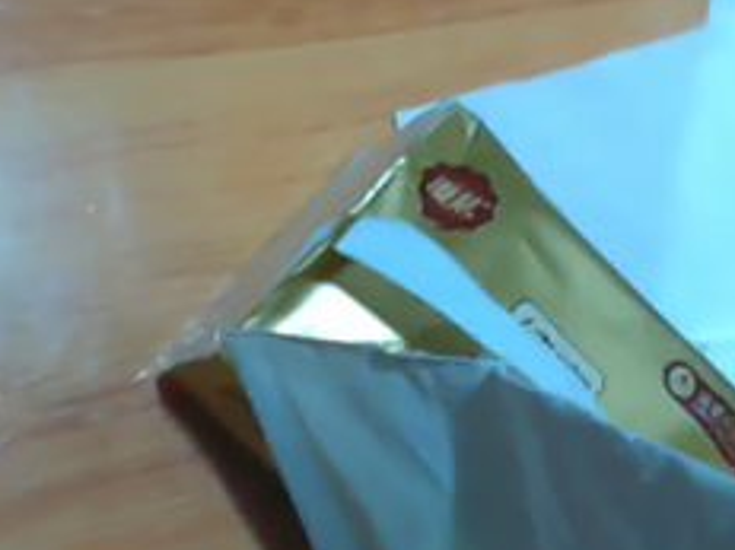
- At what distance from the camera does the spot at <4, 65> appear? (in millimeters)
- 359mm from the camera.
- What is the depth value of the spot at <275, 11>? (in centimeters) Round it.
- It's about 39cm away.
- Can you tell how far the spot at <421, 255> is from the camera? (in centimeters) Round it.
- Somewhere near 31cm.
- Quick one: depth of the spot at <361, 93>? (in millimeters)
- About 390mm.
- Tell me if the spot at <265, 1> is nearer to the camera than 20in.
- yes
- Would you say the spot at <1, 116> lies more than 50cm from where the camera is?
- no
